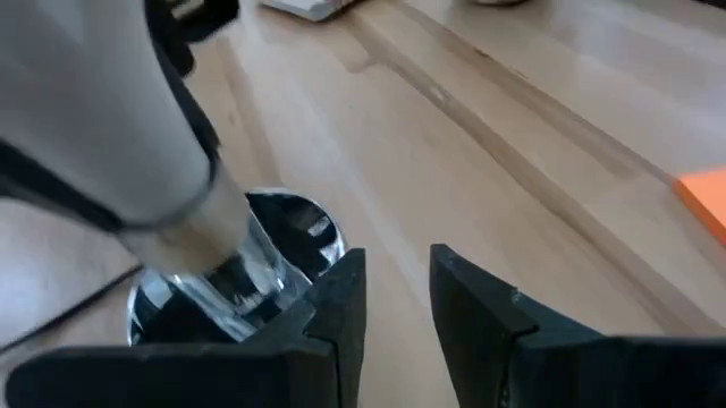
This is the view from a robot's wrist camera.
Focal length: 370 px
Prompt: Measure the gap from the fingertips to the shiny round socket disc at (172, 304). Answer in millimeters. A rough figure will do. Format: JSON
Response: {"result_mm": 109}

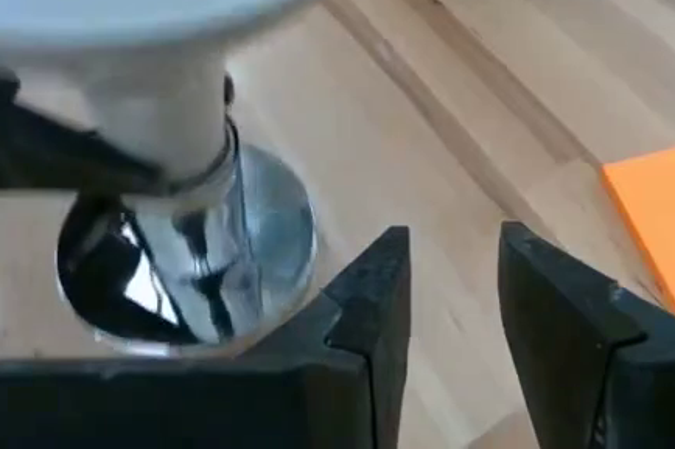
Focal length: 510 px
Prompt: Measure the gap from the fingertips to the shiny round socket disc at (182, 280). Answer in millimeters. A rough figure will do. Format: JSON
Response: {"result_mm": 145}

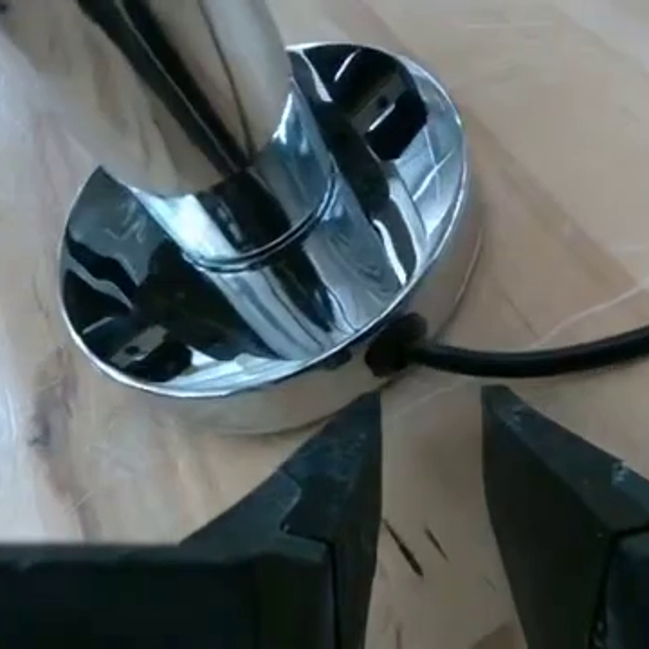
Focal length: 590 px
Prompt: Measure the gap from the fingertips to the shiny round socket disc at (238, 339). Answer in millimeters. A rough figure will do. Format: JSON
Response: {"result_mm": 40}

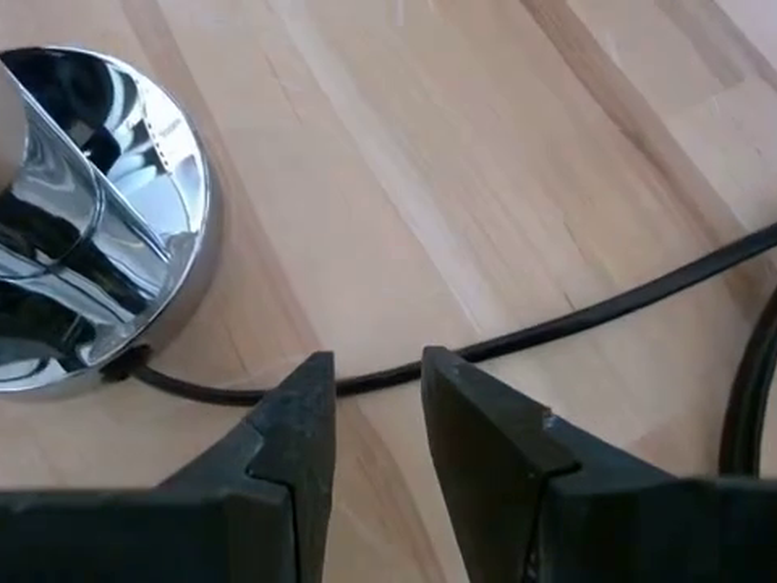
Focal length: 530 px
Prompt: Measure the gap from the fingertips to the shiny round socket disc at (4, 298). Answer in millimeters. A rough figure will do. Format: JSON
Response: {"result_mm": 94}

